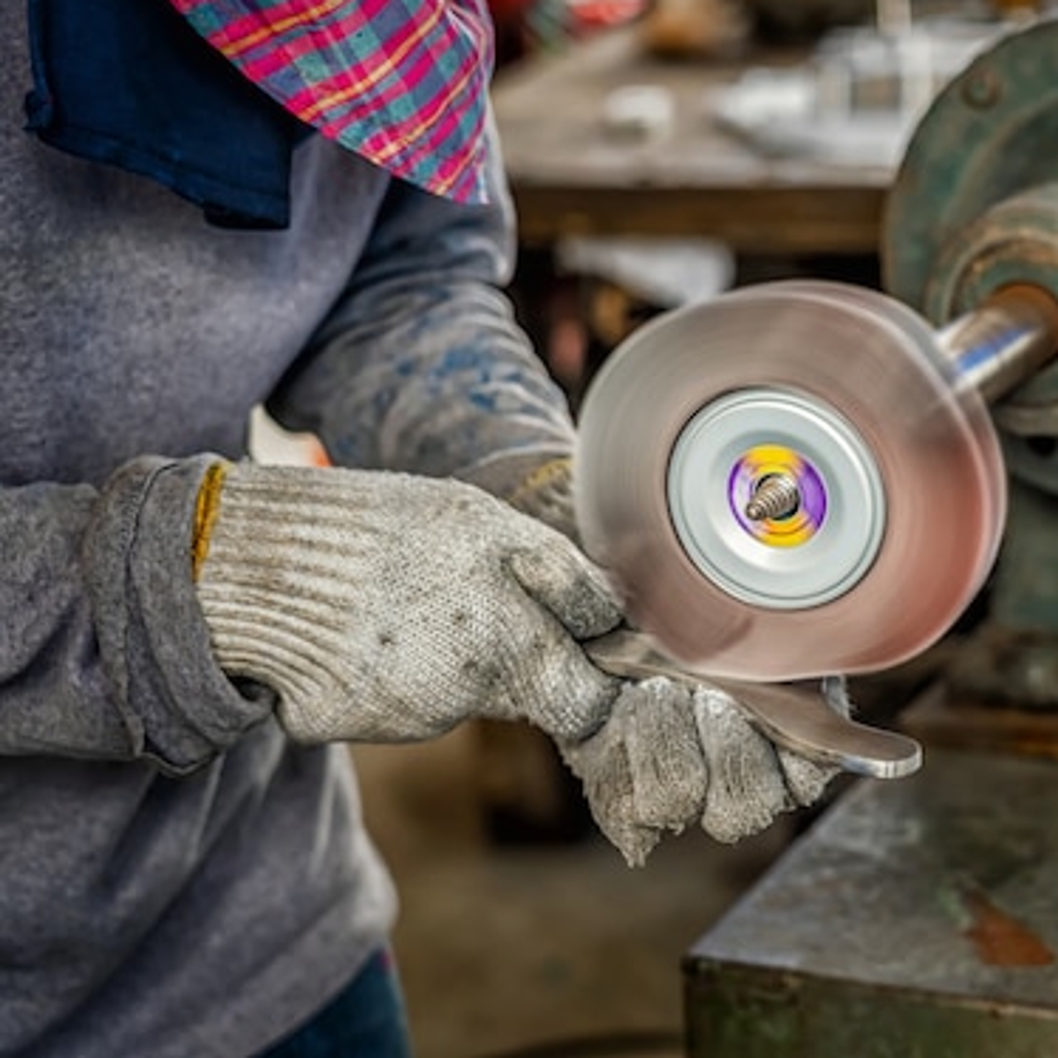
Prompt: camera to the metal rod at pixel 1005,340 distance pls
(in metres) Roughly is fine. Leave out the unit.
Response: 1.6

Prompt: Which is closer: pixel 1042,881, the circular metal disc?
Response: circular metal disc

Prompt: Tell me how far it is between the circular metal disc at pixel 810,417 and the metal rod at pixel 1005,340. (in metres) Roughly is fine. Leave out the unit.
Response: 0.2

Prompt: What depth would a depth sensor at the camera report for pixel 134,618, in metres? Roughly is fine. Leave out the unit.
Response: 1.5

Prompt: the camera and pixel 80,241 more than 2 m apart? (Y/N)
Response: N.

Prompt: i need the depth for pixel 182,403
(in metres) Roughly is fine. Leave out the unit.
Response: 1.6

